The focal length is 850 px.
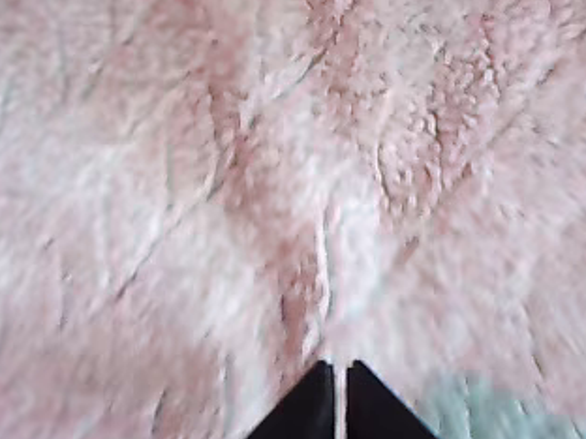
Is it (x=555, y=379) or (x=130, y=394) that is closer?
(x=555, y=379)

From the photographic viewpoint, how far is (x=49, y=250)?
0.626ft

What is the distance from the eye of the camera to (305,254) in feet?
0.543

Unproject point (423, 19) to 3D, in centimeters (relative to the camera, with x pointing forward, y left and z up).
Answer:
(17.9, -2.8, 4.2)

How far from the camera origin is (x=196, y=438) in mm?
172

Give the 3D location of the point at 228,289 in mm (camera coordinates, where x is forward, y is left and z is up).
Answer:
(168, 13, -14)

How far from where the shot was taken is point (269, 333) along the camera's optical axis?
0.165 m

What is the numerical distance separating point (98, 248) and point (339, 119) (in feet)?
0.197

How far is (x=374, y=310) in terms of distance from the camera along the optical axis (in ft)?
0.528

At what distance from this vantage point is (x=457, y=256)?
165 mm

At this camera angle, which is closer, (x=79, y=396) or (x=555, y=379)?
(x=555, y=379)

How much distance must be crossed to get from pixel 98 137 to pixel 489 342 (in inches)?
3.81

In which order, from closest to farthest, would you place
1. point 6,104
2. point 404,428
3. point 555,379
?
point 404,428 → point 555,379 → point 6,104

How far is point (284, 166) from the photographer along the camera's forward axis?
171 mm

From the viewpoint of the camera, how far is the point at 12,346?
0.188 metres

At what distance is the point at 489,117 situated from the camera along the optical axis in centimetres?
17.0

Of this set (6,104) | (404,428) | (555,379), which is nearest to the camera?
(404,428)

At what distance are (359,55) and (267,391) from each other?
2.84 inches

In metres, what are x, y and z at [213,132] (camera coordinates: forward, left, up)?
(0.178, 0.017, 0.018)

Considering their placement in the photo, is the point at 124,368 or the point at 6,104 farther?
the point at 6,104

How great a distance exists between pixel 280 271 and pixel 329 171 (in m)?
0.022

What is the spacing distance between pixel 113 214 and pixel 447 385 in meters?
0.081

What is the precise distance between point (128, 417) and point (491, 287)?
3.09 inches
